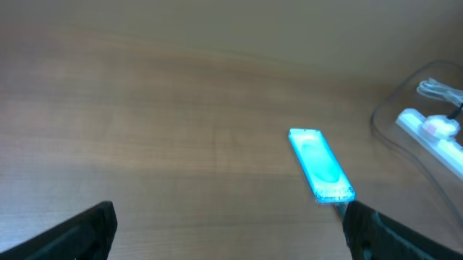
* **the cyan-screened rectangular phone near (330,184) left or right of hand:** right
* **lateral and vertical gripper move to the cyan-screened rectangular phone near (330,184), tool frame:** right by 15.4 cm, down by 16.4 cm
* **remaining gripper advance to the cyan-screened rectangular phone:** 22.0 cm
